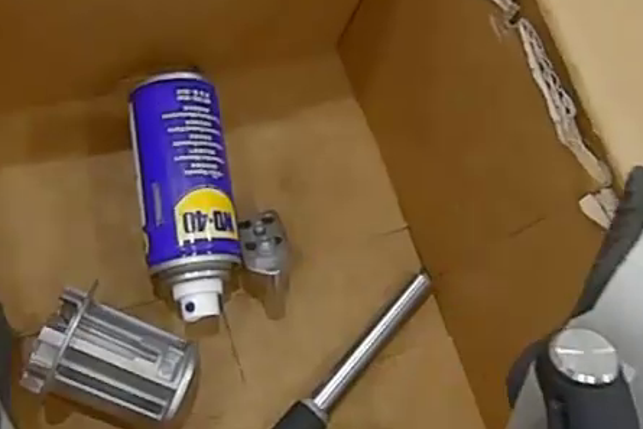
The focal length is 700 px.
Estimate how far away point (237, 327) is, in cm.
34.6
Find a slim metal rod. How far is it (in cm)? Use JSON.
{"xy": [311, 423], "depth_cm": 31.8}
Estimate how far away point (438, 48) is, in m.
0.316
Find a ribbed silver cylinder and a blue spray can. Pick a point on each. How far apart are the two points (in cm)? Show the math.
Ribbed silver cylinder: at (110, 364), depth ≈ 28.3 cm
Blue spray can: at (187, 181), depth ≈ 32.3 cm
Offset across the image ≈ 7.7 cm
Depth offset = 32.3 − 28.3 = 4.0 cm
Straight-line distance = √(offset across the image² + depth offset²) = √(7.7² + 4.0²) = 8.7 cm
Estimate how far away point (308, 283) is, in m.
0.362
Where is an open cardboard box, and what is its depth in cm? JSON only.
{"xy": [441, 116], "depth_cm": 32.7}
